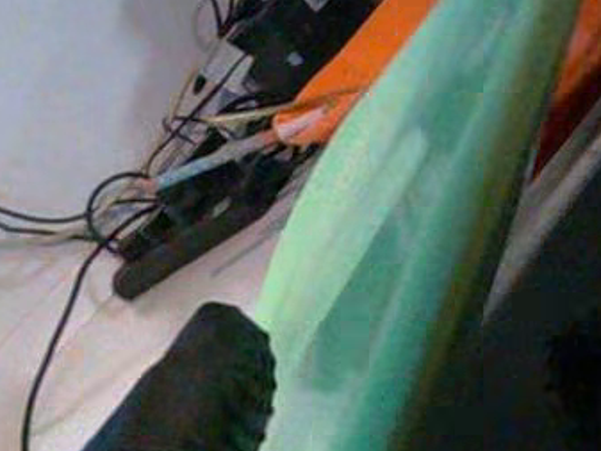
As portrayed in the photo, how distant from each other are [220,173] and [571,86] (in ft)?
1.237

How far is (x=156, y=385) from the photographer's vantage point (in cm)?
7.8

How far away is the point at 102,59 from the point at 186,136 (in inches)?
5.02

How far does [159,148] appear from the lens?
33.58 inches

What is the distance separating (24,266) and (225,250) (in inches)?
12.16

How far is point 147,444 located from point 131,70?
840mm

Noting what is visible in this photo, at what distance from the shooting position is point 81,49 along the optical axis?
0.849 m

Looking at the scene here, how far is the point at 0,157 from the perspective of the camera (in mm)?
815

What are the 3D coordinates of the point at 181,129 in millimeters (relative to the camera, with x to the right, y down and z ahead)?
(-134, -108, 845)

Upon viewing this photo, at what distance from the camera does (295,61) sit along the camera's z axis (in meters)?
0.723

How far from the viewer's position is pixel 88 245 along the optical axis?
83.4 centimetres

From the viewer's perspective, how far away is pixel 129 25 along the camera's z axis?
0.864 metres

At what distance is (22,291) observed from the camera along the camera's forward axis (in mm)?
816

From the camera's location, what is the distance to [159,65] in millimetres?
872

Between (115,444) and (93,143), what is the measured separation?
2.675 ft

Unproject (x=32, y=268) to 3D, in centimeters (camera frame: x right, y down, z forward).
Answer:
(-29.4, 4.9, 81.8)

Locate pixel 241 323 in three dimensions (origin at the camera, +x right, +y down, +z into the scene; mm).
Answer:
(-7, 13, 93)

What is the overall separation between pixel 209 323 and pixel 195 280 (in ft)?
1.771
